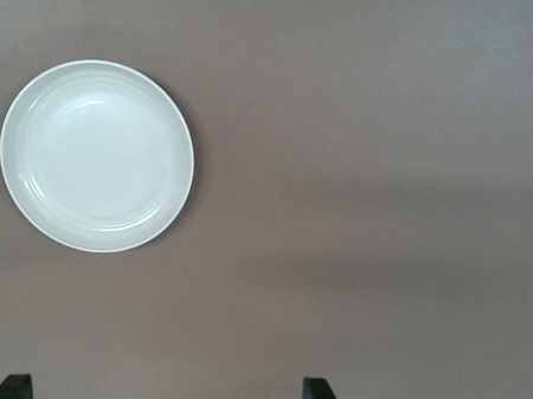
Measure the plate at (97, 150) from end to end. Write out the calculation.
Actual size ≈ 19.7 cm
Endpoints: (0, 156), (192, 156)
Size in the image = 192 − 0 = 192 px
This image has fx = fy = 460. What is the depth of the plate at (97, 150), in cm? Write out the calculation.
Distance = focal length × actual size / size in the image = 460 × 19.7 / 192 = 47.2 cm
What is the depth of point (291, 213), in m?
0.508
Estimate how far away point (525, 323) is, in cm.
54.5
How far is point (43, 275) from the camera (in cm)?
53.7
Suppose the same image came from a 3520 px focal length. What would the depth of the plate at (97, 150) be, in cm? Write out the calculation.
Distance = focal length × actual size / size in the image = 3520 × 19.7 / 192 = 361.2 cm
